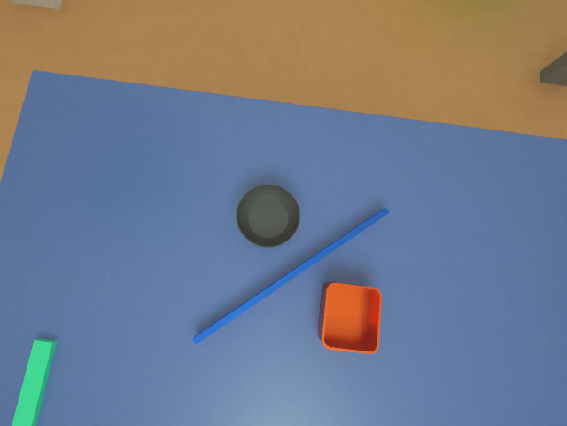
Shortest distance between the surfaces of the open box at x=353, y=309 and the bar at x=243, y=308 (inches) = 1
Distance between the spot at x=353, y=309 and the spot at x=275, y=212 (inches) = 6
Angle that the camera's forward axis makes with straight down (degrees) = 11
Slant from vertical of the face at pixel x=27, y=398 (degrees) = 90
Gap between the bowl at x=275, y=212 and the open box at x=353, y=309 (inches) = 3
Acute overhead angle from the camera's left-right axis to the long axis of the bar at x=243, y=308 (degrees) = 33
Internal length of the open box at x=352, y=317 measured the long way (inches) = 3
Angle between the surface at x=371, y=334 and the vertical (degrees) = 2
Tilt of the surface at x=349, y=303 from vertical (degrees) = 90
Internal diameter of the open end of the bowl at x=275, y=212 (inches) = 3
